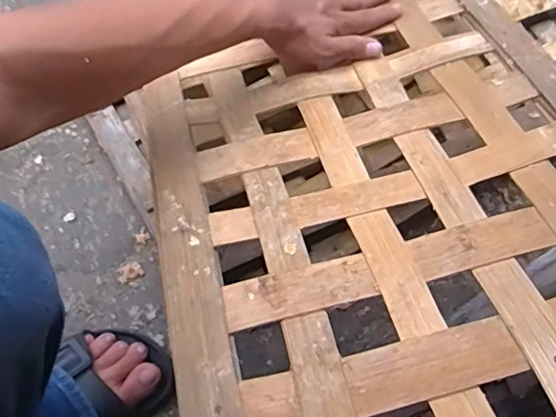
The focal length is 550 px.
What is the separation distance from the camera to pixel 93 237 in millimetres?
617

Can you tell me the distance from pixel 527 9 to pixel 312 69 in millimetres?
277

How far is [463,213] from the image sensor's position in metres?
0.392

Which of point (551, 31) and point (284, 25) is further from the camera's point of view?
point (551, 31)

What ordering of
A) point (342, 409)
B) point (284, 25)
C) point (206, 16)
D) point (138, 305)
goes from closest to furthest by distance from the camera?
point (342, 409)
point (206, 16)
point (284, 25)
point (138, 305)

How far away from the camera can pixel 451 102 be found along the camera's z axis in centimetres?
47.4

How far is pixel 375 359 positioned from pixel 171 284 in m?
0.138

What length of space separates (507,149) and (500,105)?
5.5cm

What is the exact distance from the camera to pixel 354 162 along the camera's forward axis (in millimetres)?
438

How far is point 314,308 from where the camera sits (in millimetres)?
348

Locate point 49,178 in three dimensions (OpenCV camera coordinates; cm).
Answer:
(-25.3, -3.3, 63.8)

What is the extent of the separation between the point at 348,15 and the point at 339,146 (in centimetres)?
16.0

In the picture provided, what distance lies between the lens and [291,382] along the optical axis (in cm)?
31.6

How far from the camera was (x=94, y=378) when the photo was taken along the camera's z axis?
539mm

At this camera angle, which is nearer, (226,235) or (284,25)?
(226,235)

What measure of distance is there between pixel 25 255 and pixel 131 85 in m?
0.190

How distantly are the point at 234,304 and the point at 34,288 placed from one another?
156 millimetres

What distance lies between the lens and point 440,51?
1.692 ft

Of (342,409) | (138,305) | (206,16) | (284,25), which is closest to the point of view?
(342,409)

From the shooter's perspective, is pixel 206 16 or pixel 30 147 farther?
pixel 30 147

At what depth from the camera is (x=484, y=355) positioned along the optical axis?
0.317 meters

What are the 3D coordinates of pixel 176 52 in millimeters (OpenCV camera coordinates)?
(-69, -107, 389)

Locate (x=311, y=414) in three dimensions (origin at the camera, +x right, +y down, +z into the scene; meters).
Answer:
(0.019, 0.113, 0.300)
